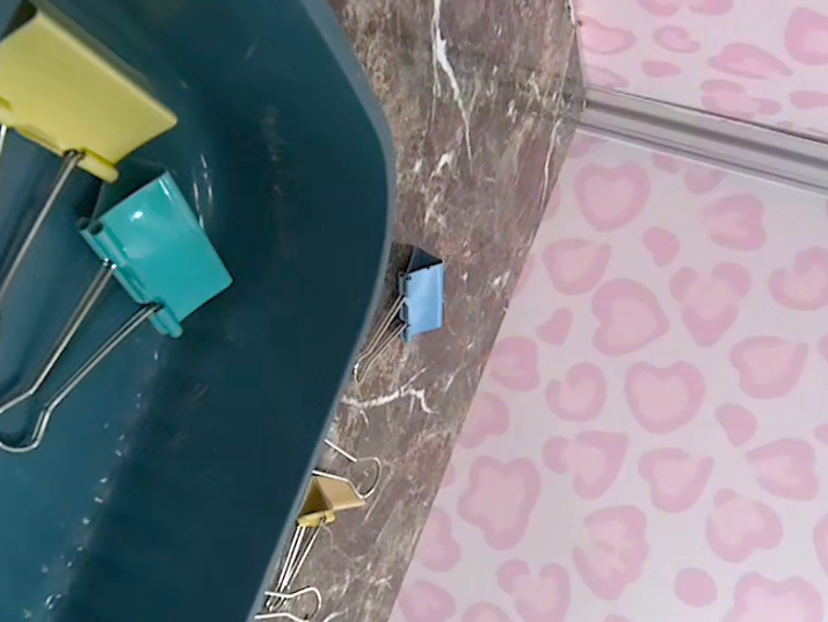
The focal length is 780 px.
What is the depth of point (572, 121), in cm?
69.3
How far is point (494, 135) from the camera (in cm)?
50.9
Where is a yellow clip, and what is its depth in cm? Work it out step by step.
Position in the image: (59, 92)
Opposite edges: (39, 143), (108, 57)
Size in the image = sqrt((108 - 39)^2 + (143 - 57)^2) = 110 px
True size: about 2.6 cm
Depth = focal length * true size / size in the image = 780 * 2.6 / 110 = 18.4 cm
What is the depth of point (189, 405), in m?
0.256
